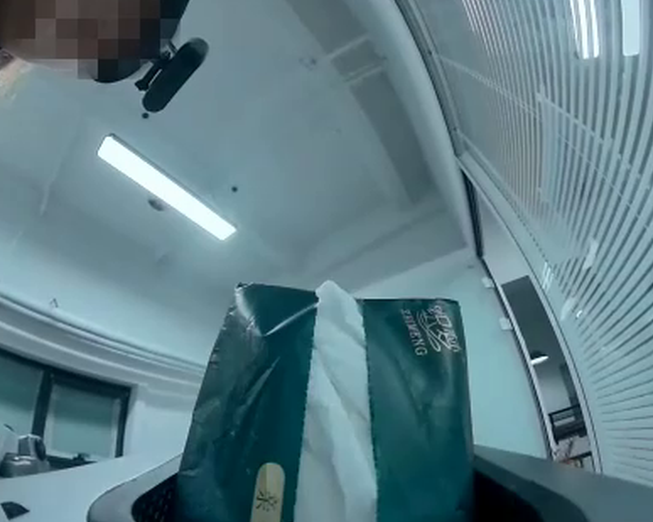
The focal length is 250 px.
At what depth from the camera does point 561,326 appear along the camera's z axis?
621 mm

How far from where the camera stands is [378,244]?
284.2 centimetres

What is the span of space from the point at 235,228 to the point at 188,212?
0.41 meters

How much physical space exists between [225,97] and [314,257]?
200.2cm

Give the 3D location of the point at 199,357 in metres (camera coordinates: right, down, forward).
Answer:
(-1.570, 1.133, 2.784)

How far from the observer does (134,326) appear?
2261mm

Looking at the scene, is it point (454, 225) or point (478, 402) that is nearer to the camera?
point (478, 402)

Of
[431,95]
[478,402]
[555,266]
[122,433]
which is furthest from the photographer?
[122,433]

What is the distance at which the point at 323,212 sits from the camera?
299.7 cm

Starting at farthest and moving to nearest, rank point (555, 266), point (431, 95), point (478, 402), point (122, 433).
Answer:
point (122, 433), point (478, 402), point (431, 95), point (555, 266)

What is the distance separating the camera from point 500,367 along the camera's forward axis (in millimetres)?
1358

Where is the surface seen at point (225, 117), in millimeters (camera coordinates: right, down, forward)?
(-852, -1254, 2047)

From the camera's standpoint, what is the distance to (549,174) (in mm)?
539

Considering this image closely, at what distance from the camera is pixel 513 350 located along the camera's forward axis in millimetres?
1363

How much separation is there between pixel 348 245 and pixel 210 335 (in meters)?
2.10

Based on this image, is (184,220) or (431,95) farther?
(184,220)

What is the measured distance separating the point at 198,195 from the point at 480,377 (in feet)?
7.91

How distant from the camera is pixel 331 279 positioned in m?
2.96

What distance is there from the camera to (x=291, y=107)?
2.09 metres

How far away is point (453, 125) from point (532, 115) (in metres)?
0.73

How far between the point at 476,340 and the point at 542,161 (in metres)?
1.38

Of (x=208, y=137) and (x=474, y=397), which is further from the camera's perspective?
(x=208, y=137)

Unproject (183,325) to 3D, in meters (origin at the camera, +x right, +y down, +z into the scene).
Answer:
(-1.743, 0.723, 2.777)
